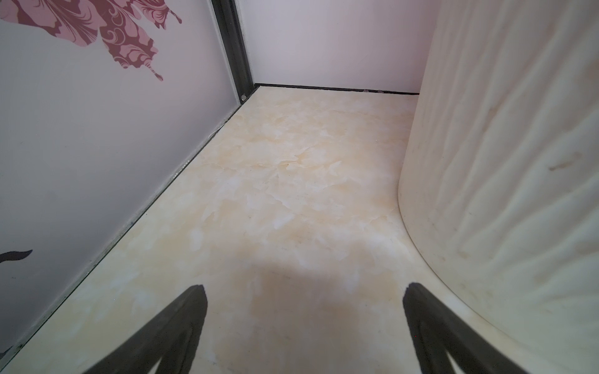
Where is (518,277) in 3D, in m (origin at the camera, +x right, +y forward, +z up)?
(0.113, 0.110, -0.049)

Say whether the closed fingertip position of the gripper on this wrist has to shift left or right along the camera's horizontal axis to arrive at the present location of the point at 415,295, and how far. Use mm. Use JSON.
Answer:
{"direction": "right", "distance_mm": 47}

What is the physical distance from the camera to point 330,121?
334 mm

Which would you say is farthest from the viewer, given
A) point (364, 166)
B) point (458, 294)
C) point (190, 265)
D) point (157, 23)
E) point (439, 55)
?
point (157, 23)

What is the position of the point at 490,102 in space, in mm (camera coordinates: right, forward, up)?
(84, 93, 32)

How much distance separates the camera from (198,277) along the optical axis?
7.13 inches

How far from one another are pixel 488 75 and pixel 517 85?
1.3 centimetres

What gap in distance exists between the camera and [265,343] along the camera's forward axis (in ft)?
0.483

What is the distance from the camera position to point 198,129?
381 mm

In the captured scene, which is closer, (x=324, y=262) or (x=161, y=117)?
(x=324, y=262)

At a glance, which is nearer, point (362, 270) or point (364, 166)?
point (362, 270)

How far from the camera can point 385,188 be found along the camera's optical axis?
235mm

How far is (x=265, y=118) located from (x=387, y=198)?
0.231m

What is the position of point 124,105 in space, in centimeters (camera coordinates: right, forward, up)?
(-22.4, 26.1, 8.4)

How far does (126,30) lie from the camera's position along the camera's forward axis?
0.253m

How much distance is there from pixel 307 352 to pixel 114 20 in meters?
0.370

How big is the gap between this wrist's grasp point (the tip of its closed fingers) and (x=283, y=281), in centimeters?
8.8

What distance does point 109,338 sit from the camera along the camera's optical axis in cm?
15.5

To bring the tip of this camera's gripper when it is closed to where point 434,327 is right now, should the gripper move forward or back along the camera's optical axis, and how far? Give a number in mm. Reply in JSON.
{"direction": "back", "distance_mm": 19}

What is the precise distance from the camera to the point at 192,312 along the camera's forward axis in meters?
0.084

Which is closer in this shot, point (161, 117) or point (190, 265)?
point (190, 265)

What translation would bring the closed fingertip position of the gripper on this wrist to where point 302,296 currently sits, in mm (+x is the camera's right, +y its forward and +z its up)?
(0, 72, -37)

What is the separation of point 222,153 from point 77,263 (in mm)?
197

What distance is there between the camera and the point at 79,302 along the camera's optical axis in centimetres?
17.3

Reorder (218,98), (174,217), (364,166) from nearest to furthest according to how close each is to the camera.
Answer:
(174,217)
(364,166)
(218,98)

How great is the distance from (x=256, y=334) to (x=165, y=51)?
358 millimetres

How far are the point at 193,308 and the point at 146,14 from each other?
0.349 metres
